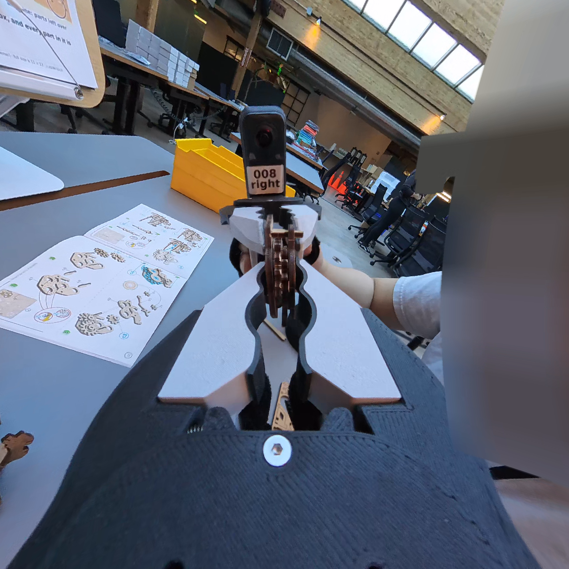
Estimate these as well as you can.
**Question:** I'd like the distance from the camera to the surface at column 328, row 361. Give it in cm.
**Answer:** about 7.4 cm

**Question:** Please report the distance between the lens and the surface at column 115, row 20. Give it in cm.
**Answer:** about 265.2 cm

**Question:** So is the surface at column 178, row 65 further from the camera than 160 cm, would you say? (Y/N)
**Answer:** Y

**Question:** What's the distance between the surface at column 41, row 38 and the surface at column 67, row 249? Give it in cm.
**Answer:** about 22.9 cm

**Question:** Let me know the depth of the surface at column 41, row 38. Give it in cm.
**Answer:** about 26.1 cm

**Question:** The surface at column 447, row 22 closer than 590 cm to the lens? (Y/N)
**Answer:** Y

